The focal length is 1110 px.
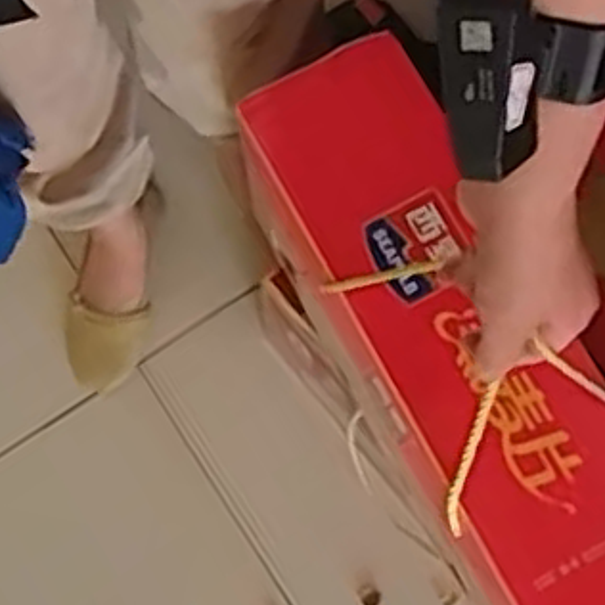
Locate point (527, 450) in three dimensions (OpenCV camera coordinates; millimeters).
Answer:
(130, 85, 663)

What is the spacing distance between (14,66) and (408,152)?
26.7cm

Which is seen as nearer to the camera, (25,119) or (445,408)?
(445,408)

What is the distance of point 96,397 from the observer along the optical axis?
129.7 cm

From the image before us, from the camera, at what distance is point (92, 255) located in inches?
49.66

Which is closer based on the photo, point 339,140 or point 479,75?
point 479,75

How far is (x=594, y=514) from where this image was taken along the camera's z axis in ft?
2.152

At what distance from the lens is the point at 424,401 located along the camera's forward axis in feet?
2.192

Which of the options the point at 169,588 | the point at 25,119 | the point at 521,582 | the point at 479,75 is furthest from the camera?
the point at 169,588

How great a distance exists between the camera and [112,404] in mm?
1298

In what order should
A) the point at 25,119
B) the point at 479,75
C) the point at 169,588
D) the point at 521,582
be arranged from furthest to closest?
the point at 169,588
the point at 25,119
the point at 521,582
the point at 479,75

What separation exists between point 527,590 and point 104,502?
0.719 metres

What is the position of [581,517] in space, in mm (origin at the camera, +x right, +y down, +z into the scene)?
(158, 122, 657)

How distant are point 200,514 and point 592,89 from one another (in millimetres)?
925

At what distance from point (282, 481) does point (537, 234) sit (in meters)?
0.816

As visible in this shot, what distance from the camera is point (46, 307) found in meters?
1.317

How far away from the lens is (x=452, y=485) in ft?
2.142

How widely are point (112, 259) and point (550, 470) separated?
0.710 meters

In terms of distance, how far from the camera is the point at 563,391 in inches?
26.30

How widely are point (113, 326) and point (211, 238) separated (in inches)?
6.14

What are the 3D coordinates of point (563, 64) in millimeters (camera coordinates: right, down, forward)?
(100, -91, 426)

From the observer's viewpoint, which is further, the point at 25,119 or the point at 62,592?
the point at 62,592

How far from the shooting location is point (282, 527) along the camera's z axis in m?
1.259
